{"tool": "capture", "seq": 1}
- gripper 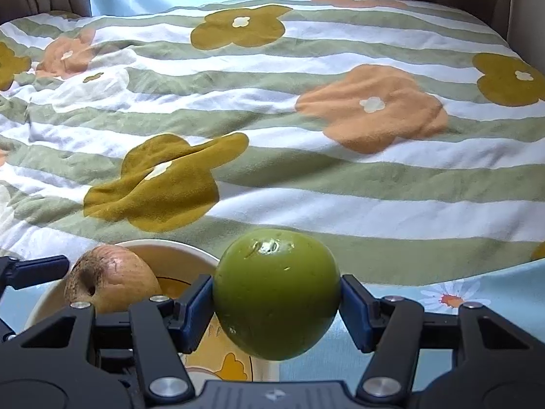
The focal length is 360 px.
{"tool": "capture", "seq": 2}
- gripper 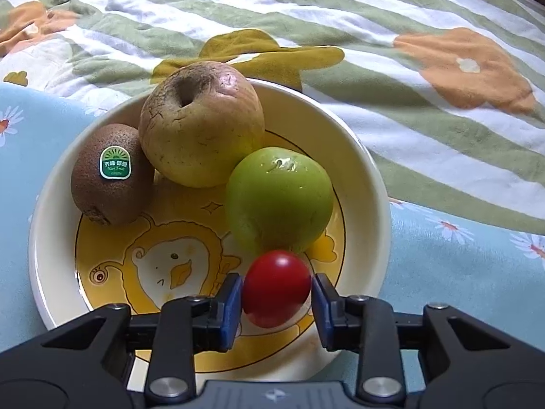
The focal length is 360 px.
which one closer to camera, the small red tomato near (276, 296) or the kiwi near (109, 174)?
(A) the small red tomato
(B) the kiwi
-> A
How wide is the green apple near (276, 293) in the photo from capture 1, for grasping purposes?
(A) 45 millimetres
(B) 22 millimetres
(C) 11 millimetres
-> A
